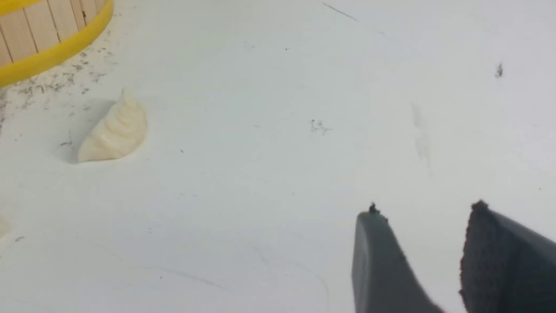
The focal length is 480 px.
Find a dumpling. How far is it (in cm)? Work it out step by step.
Pixel: (114, 140)
Opposite edges: (98, 160), (141, 105)
Size in the image = √((141 - 98)² + (160 - 105)²) = 70 px
True size ≈ 4.4 cm
Depth = focal length · true size / size in the image = 480 · 4.4 / 70 = 30.2 cm
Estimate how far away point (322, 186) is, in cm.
27.8
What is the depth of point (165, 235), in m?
0.256
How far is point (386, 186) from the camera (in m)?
0.278
